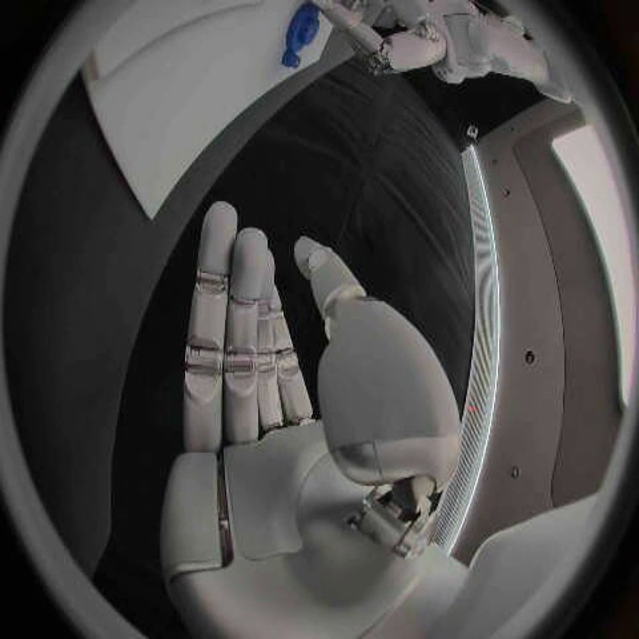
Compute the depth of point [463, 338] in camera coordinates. Approximately 1.107 m.
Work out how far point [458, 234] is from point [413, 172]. Somewhere around 0.651 m.
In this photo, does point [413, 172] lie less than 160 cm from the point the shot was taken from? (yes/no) yes
